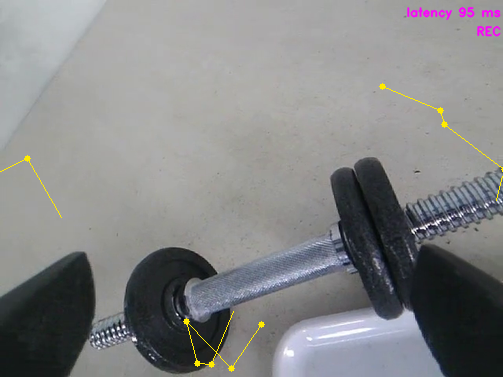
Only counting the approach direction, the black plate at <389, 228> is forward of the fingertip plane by 40 millimeters.
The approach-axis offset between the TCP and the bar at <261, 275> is 77 millimeters.
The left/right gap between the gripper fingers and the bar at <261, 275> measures 5 millimeters to the right.
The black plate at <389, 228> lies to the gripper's right.
